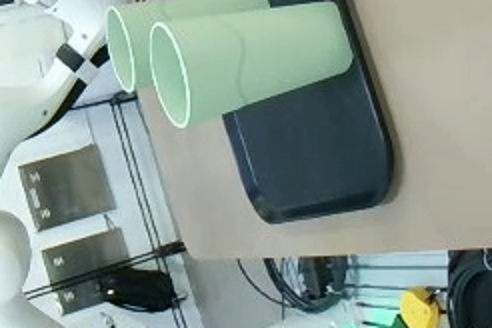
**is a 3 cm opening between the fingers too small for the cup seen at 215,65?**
yes

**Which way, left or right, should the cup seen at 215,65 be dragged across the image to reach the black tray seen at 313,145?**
right

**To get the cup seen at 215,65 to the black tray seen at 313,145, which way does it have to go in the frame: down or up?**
down

